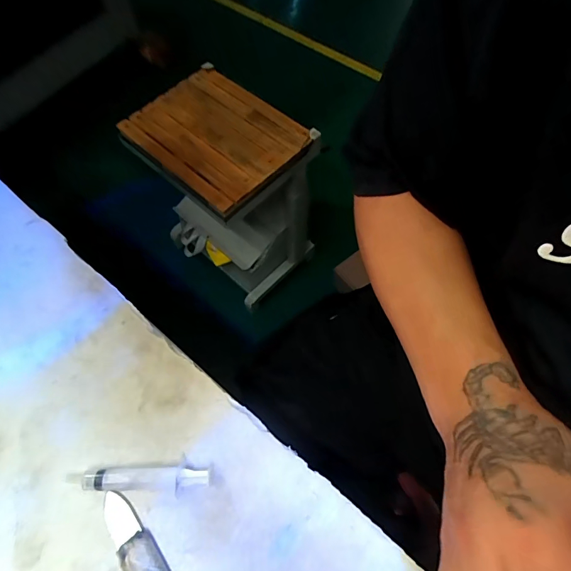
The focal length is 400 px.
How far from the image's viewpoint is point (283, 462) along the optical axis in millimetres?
347

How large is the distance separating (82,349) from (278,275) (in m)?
0.824

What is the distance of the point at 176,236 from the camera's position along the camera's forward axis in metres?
1.273

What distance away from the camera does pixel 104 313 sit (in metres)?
0.411

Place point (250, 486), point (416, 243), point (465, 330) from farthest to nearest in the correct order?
point (250, 486)
point (416, 243)
point (465, 330)

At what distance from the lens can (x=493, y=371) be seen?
238 mm

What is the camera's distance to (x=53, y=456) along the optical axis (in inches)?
13.87

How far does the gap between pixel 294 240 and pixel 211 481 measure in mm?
860

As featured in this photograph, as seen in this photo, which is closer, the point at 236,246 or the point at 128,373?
the point at 128,373

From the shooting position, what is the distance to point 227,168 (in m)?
0.806

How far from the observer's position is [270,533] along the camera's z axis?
1.065ft

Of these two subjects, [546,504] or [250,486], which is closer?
[546,504]

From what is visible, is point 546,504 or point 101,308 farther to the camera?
point 101,308

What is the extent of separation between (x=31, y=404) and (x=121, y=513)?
5.26 inches

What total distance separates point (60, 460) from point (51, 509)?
0.037 meters

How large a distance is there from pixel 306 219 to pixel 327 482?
2.782 ft

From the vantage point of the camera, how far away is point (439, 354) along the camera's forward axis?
0.870 feet

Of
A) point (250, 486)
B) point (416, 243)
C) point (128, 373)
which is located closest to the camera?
point (416, 243)

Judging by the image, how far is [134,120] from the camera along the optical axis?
34.51 inches

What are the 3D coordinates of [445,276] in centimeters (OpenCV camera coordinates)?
(11.4, -0.7, 28.5)

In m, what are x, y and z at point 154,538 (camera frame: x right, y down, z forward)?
(-0.106, 0.205, 0.323)

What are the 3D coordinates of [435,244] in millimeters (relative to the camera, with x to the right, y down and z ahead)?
(112, -31, 298)

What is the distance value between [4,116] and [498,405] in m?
1.805
